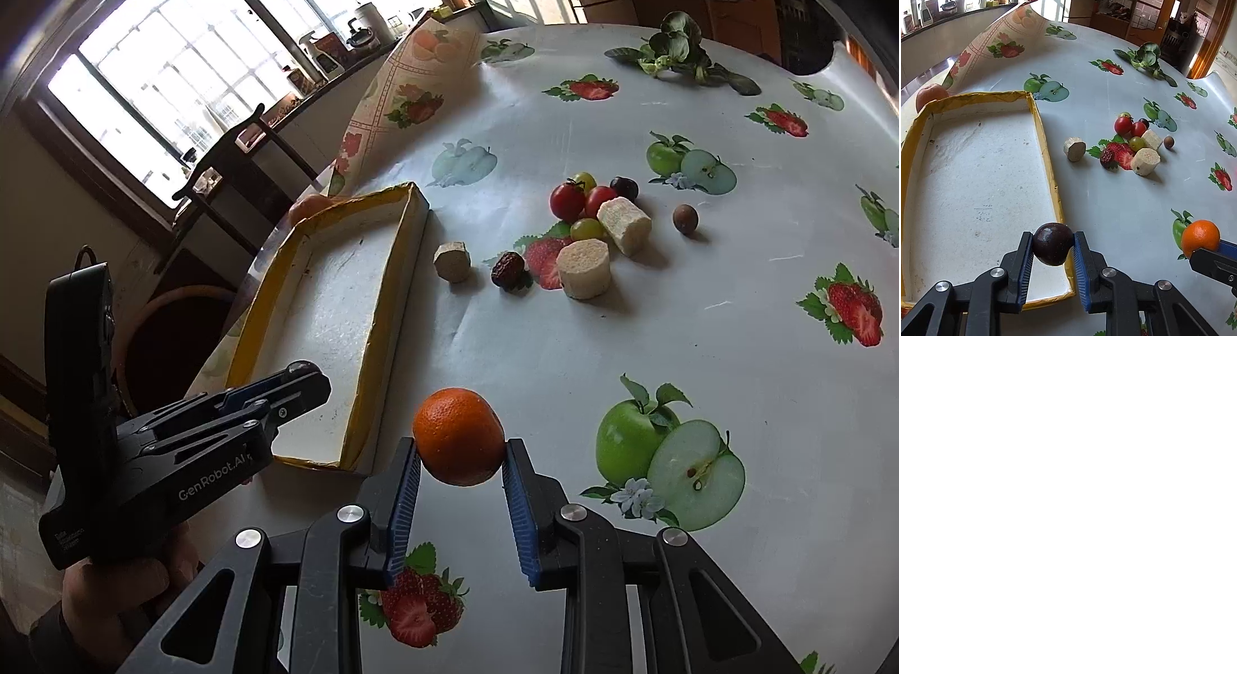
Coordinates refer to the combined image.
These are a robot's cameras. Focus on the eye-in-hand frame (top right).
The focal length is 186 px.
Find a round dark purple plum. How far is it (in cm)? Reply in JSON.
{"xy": [1052, 247], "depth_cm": 10.8}
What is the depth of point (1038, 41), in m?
0.376
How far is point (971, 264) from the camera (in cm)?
17.2
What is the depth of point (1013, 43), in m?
0.362
